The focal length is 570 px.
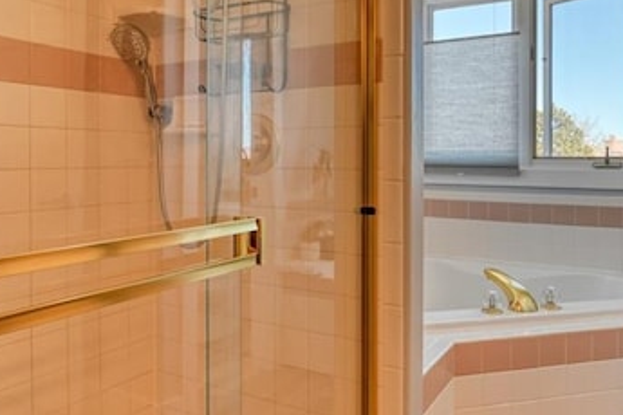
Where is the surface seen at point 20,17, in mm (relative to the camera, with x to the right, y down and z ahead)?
(-757, -496, 1415)

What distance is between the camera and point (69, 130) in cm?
158

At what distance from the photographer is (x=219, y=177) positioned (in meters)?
1.40

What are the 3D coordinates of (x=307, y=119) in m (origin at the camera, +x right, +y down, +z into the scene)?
(-0.01, -0.22, 1.42)

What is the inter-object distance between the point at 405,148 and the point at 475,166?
195 centimetres

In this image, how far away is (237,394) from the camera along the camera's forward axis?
1.50 metres

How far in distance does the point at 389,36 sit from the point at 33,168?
0.99 m

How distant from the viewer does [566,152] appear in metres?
2.98

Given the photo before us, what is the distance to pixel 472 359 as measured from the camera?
195 cm

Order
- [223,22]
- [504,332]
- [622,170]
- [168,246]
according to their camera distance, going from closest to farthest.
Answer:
[168,246], [223,22], [504,332], [622,170]

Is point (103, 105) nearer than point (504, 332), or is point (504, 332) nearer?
point (103, 105)

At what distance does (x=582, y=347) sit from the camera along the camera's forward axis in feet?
6.77

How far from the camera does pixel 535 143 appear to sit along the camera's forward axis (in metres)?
3.03

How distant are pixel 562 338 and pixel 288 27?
1.43 meters

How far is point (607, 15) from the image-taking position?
2828mm

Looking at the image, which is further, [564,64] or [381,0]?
[564,64]

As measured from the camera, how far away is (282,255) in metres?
1.45

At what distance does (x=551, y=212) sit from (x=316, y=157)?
6.45 feet

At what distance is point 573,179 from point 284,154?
2.06 metres

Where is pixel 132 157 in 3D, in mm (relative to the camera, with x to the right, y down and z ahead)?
(-539, -152, 1688)

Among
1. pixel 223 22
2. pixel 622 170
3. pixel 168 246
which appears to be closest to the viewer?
pixel 168 246

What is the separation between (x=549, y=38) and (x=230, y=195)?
2319 millimetres
